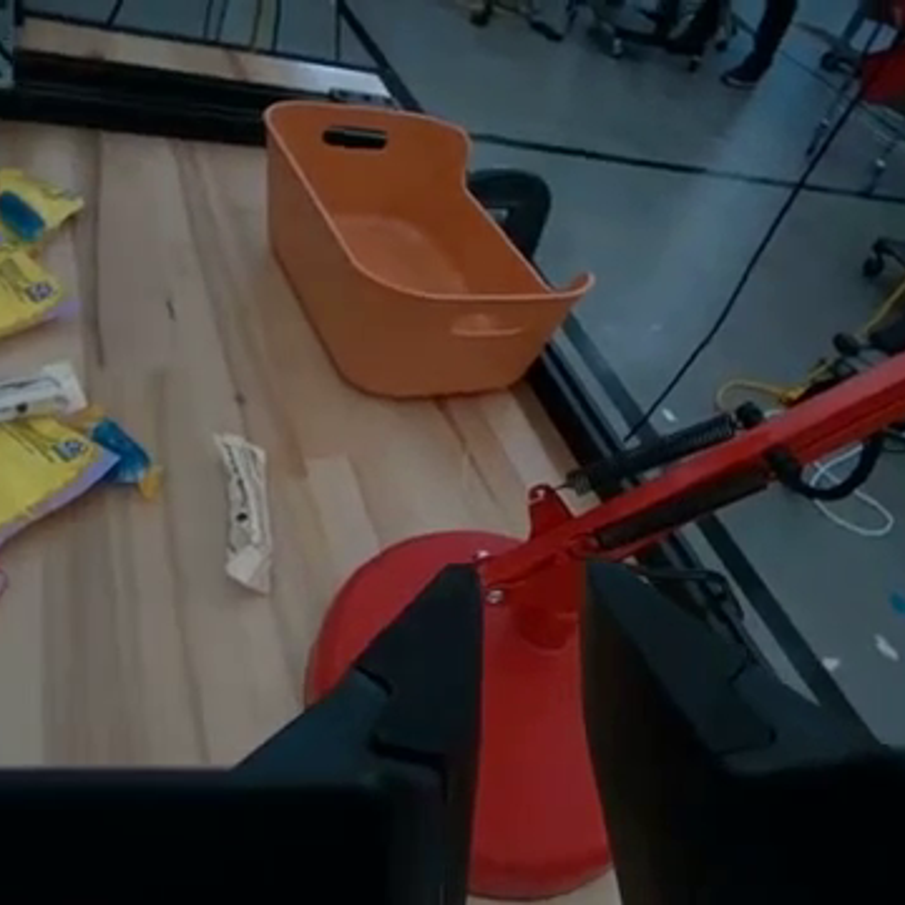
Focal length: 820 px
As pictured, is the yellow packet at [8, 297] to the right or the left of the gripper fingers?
left
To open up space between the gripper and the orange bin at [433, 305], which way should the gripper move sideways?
right
